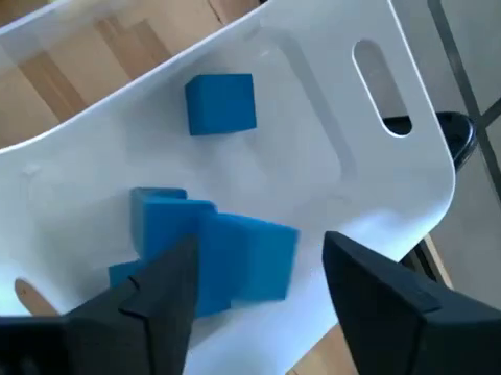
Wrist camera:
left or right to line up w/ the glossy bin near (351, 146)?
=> Right, I think.
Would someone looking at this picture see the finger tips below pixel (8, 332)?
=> No.
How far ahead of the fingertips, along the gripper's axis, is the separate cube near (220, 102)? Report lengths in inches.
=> That'd be 3.3 inches.
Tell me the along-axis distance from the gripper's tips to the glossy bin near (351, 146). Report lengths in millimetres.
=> 128 millimetres ahead.
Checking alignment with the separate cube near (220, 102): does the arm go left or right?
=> Going by the photo, left.
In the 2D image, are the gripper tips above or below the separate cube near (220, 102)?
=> In the 2D image, the gripper tips are below the separate cube near (220, 102).
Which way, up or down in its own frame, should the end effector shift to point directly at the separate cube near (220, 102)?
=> Go up.
